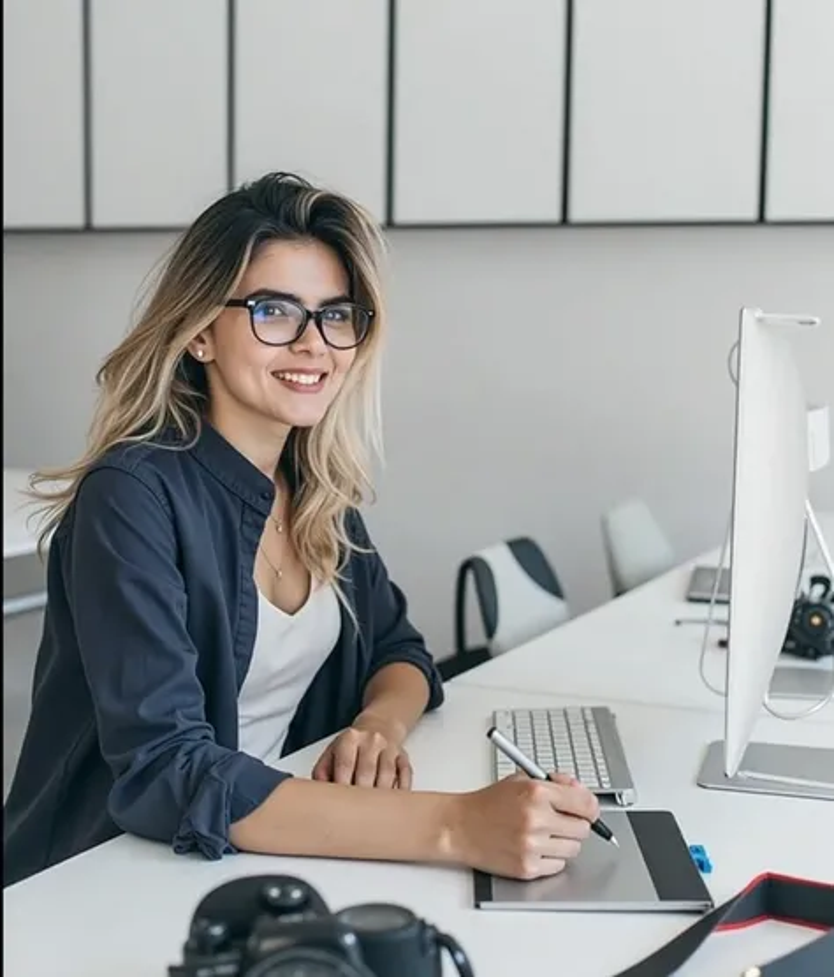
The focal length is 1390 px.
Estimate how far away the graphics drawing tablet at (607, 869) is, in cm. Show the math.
Edge pixels: (473, 872), (700, 872)
True span ≈ 20.0 cm
Span in the image = 700 − 473 = 227 px
Depth = focal length × true span ÷ span in the image = 1390 × 20.0 ÷ 227 = 122.5 cm
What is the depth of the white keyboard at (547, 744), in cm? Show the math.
Edge pixels: (493, 712), (616, 787)
True span ≈ 17.3 cm
Span in the image = √((616 − 493)² + (787 − 712)²) = 144 px
Depth = focal length × true span ÷ span in the image = 1390 × 17.3 ÷ 144 = 167.0 cm
